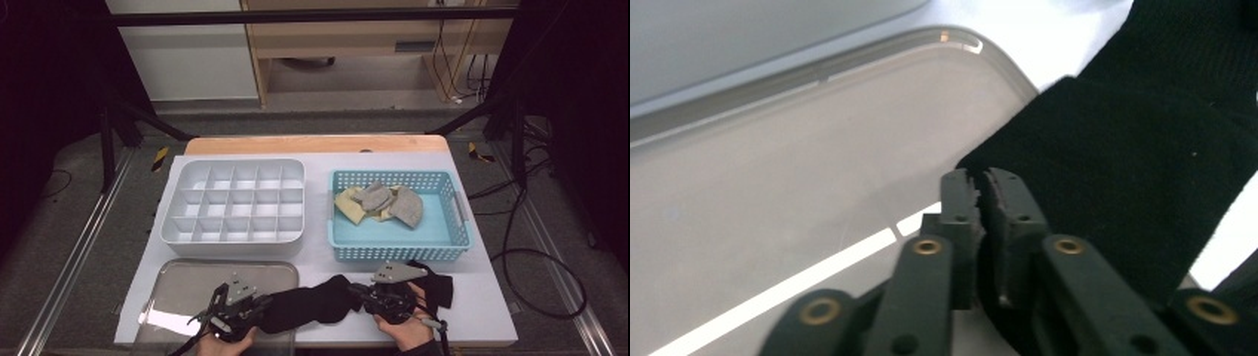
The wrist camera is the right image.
Input: I need to know: is the black sock at (1134, 171) over 20 cm from the camera? (Y/N)
Output: N
Input: Which of the spot at (1196, 27) or the spot at (725, 328) is the shorter distance from the camera?
Output: The spot at (725, 328)
Input: Which is at less depth: the spot at (1082, 21) or the spot at (818, 94)?
Output: The spot at (818, 94)
Input: Can you tell if the spot at (972, 62) is more than 39 cm away from the camera? (Y/N)
Output: N
Input: What distance is there between the black sock at (1134, 171) and the spot at (1196, 27)?
Output: 11.2 cm
